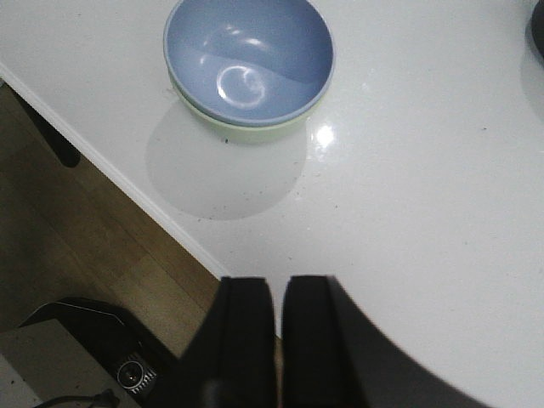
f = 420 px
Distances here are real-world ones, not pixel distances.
The point at (405,279) lies at a distance from the point at (138,143) of about 25 centimetres.
Of the point at (32,136) and the point at (461,172), the lower depth value goes to the point at (461,172).
In this image, the depth of the point at (405,279) is roughly 34 centimetres.
The range from the camera to the point at (507,360) is 32 centimetres.
The z-distance from the camera to the point at (41,214) is 114 centimetres.
The z-distance from the camera to the point at (22,34) is 41 centimetres.
